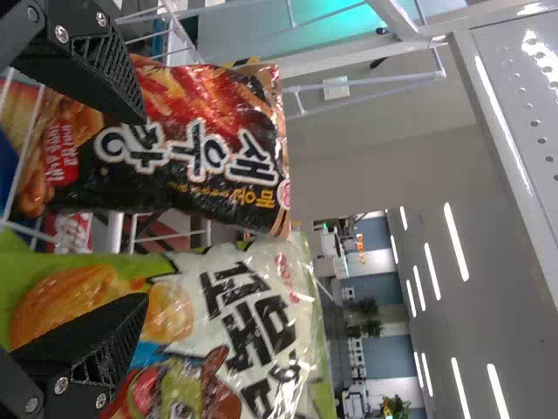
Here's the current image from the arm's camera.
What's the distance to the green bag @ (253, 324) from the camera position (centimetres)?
~22.8 cm
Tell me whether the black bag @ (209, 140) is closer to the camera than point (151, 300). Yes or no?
no
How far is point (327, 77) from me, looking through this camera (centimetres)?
~159.9 cm
